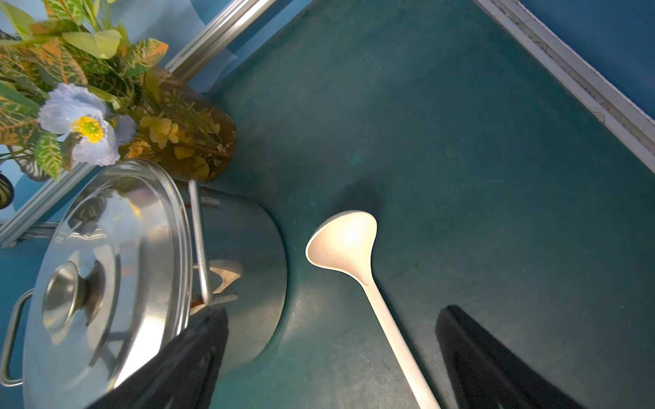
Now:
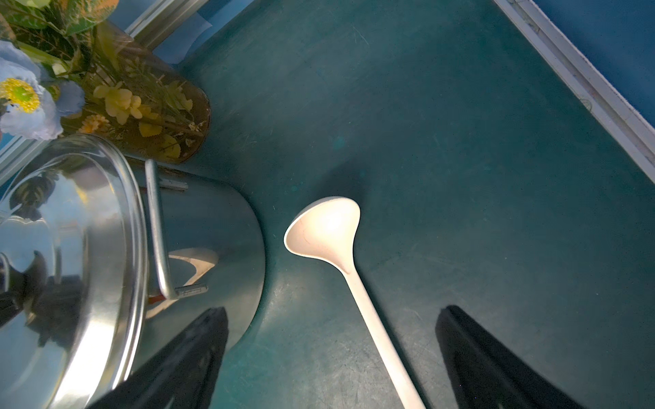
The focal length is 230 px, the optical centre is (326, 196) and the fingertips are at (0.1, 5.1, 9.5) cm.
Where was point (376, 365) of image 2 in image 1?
[396, 377]
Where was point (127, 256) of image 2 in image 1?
[174, 262]
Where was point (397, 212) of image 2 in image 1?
[413, 225]
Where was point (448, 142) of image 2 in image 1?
[461, 157]
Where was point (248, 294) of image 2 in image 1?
[271, 305]
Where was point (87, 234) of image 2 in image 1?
[141, 243]
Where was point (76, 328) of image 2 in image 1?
[132, 325]
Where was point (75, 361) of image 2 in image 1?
[131, 356]
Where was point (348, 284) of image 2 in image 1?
[367, 295]
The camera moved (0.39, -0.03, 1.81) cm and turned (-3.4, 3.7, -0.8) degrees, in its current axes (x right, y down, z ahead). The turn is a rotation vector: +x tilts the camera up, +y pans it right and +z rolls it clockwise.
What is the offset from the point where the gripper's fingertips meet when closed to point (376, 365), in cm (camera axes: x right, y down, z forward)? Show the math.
Match in image 1: (396, 377)
Lens distortion: small
Without the rotation = (396, 377) rotated by (3.4, -3.7, 0.8) degrees = (375, 354)
Shift in y = 354 - 365 = -11 px
Pixels from centre = 354 - 196 = 158 px
Depth = (focal length * move down - pixels from centre * move ahead) / shift = (230 * (-0.03) - 158 * 1.81) / (-11) = (-6.9 - 285.98) / (-11) = -292.88 / (-11) = 26.6 cm
Right of the camera ~ 5.7 cm
Down from the camera ~ 18.3 cm
From the fingertips = (right, down, depth) - fingertips = (5.7, 18.3, 26.6) - (0.1, 5.1, 9.5) = (5.6, 13.2, 17.1) cm
Would closing now pinch that exact spot? no
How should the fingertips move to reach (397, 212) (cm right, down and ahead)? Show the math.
Match in image 1: (413, 225)
Lens distortion: small
Without the rotation = (413, 225) rotated by (3.4, -3.7, 0.8) degrees = (396, 212)
Shift in x = 396 - 397 = -1 px, too small to triangulate
Estimated depth ~ 27.9 cm
Right of the camera = (x - centre x) * depth / focal length = (397 - 326) * 27.9 / 230 = 8.6 cm
Down from the camera = (y - centre y) * depth / focal length = (212 - 196) * 27.9 / 230 = 1.9 cm
From the fingertips = (right, down, depth) - fingertips = (8.6, 1.9, 27.9) - (0.1, 5.1, 9.5) = (8.5, -3.2, 18.4) cm
Would closing now pinch that exact spot? no
